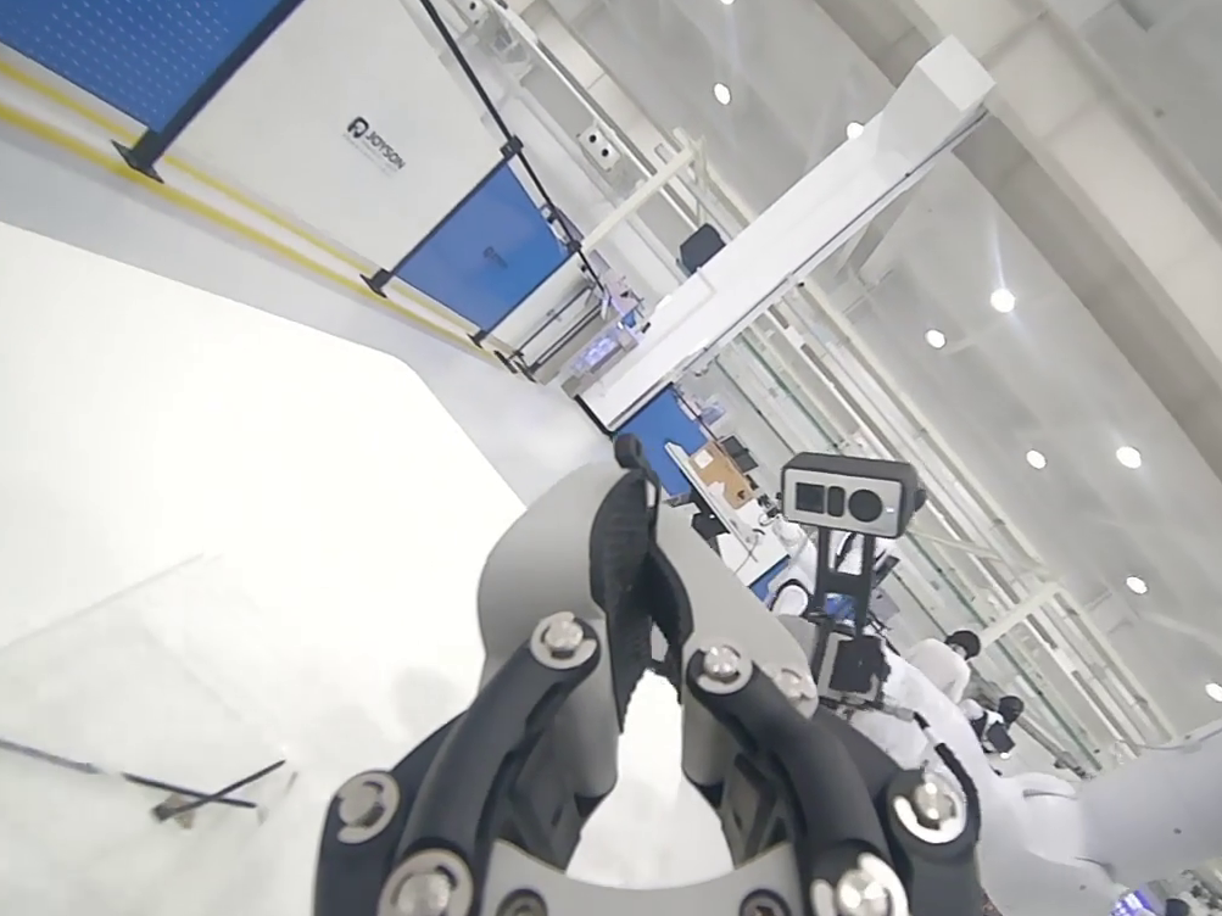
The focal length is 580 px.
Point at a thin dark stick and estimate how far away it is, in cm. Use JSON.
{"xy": [163, 815], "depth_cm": 19.5}
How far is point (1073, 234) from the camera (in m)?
3.662
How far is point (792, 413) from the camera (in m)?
6.102
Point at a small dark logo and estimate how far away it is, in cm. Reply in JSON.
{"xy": [358, 132], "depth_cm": 232.1}
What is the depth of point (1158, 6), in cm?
247.6
